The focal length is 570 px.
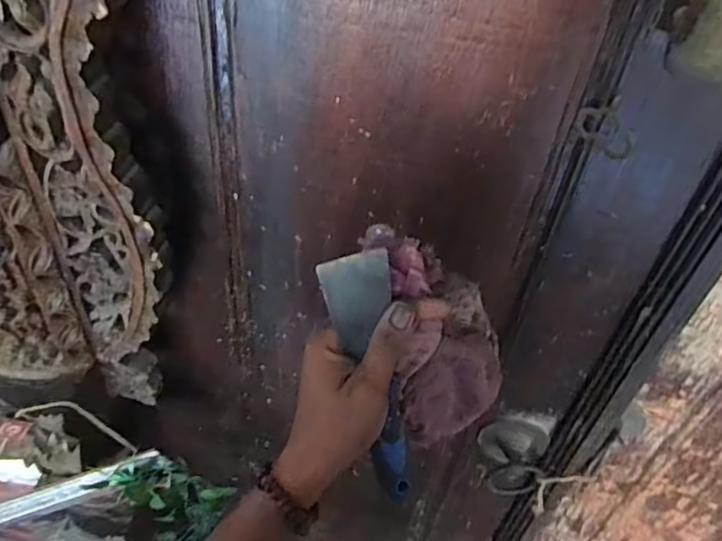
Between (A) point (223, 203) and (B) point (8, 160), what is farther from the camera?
(A) point (223, 203)

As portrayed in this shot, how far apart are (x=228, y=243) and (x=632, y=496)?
0.777 meters

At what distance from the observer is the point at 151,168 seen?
0.596m

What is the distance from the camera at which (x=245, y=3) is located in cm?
47.3

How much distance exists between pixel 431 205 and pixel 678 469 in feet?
2.050

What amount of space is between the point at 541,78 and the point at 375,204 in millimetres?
194

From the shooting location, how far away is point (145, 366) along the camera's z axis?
0.705m

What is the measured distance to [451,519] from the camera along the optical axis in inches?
38.58

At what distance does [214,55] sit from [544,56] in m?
0.280

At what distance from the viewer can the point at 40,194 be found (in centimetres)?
52.2

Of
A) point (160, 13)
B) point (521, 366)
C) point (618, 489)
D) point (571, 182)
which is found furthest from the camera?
point (618, 489)

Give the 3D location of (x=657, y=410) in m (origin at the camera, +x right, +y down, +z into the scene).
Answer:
(0.413, 0.196, 0.806)

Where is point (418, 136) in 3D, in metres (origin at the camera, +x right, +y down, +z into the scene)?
(0.053, -0.123, 0.526)

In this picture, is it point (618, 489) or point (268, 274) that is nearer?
point (268, 274)

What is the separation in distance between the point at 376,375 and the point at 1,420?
473 millimetres

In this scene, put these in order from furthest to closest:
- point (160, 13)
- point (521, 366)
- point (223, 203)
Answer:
point (521, 366)
point (223, 203)
point (160, 13)

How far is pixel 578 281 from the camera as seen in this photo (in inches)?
23.71

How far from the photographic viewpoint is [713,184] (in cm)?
49.6

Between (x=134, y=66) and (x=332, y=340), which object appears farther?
(x=134, y=66)

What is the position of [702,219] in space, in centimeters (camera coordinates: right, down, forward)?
(30.2, -4.5, 51.3)

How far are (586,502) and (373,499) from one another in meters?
0.380

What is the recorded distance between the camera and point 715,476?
85.1 centimetres

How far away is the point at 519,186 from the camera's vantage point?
542 mm
